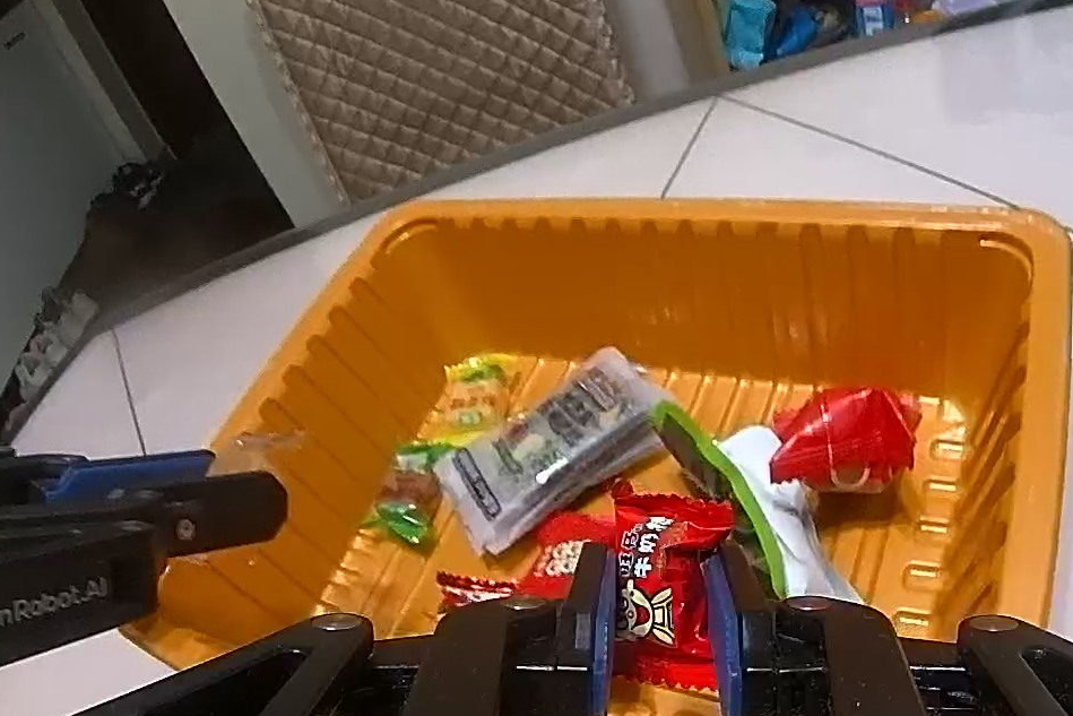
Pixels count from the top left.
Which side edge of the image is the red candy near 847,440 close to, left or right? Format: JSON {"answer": "right"}
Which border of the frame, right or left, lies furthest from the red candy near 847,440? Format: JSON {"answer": "left"}
